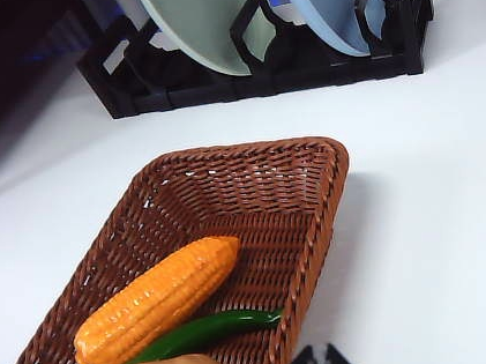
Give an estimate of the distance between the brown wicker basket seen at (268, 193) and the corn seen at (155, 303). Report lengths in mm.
The distance separating the brown wicker basket seen at (268, 193) and the corn seen at (155, 303) is roughly 139 mm.
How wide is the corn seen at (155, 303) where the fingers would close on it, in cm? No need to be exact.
The corn seen at (155, 303) measures 4 cm across.
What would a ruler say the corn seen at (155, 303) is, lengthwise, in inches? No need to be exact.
The length of the corn seen at (155, 303) is about 5 in.
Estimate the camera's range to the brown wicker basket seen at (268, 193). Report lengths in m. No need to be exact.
The range from the camera to the brown wicker basket seen at (268, 193) is 0.44 m.
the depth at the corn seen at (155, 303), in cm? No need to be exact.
The corn seen at (155, 303) sits 36 cm from the camera.
